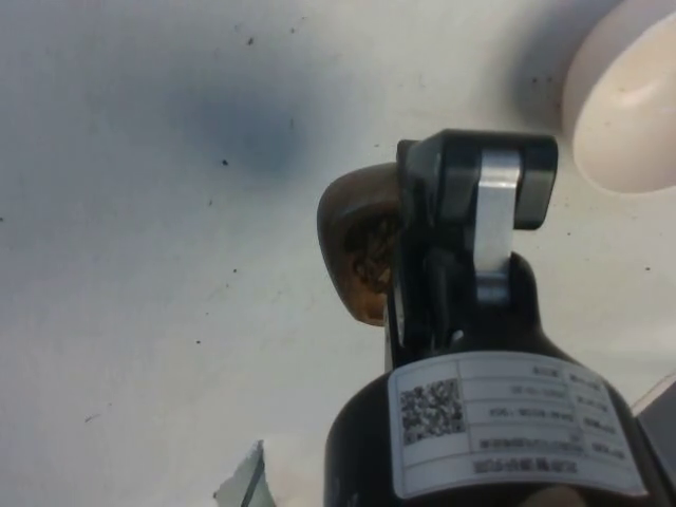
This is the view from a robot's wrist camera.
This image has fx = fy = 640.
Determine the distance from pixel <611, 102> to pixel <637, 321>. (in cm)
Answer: 26.7 cm
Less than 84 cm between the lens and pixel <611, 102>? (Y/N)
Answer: Y
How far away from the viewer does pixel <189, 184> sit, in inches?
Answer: 14.6 in
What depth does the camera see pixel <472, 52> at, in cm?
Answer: 34.2 cm
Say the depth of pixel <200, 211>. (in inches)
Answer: 15.3 in
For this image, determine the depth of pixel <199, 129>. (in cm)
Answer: 34.5 cm
